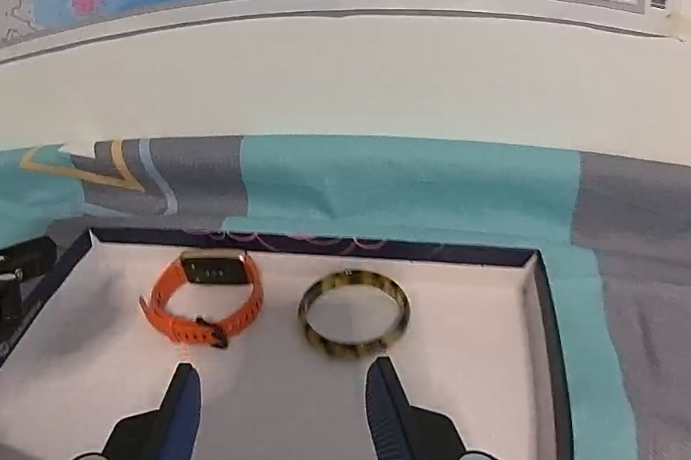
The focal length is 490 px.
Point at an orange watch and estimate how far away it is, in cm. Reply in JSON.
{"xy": [196, 266], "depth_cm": 29.5}
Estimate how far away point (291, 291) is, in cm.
28.8
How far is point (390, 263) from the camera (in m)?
0.28
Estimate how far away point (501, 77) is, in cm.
29.1
